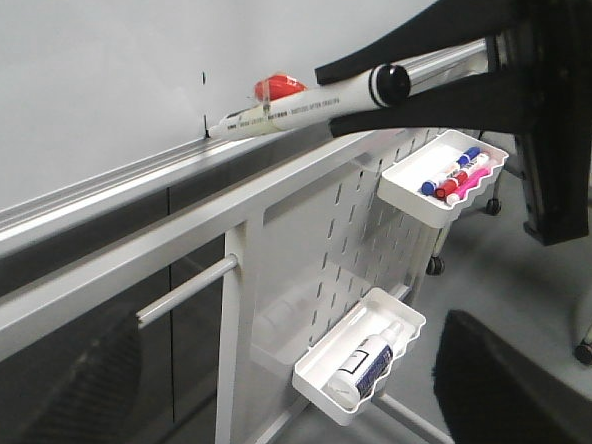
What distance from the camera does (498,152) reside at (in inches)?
25.93

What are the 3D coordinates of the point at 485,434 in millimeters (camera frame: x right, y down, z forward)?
(35, 39, 94)

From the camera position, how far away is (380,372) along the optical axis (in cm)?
59.4

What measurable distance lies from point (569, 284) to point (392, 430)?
2.892ft

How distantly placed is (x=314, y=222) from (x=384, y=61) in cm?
28.9

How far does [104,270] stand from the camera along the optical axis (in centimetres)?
26.2

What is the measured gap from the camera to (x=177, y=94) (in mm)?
252

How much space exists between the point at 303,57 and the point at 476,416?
10.76 inches

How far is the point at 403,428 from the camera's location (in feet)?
3.571

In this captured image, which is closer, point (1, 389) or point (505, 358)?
point (505, 358)

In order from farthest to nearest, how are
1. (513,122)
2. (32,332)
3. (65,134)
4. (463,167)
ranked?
(463,167) → (32,332) → (65,134) → (513,122)

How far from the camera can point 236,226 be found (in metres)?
0.352

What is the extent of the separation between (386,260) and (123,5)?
0.573 metres

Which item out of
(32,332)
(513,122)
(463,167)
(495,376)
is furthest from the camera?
(463,167)

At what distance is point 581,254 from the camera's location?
175.4 cm

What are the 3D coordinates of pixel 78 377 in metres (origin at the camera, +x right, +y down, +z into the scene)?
(-0.035, 0.025, 0.082)

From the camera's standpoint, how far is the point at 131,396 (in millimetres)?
108

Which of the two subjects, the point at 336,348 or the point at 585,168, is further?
the point at 336,348

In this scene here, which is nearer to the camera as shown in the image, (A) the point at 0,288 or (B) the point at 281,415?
(A) the point at 0,288

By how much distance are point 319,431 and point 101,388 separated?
1.053 metres

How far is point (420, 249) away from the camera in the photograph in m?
0.820

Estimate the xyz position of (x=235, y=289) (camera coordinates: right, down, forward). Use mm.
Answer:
(-47, 52, 384)

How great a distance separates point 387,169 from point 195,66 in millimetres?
341
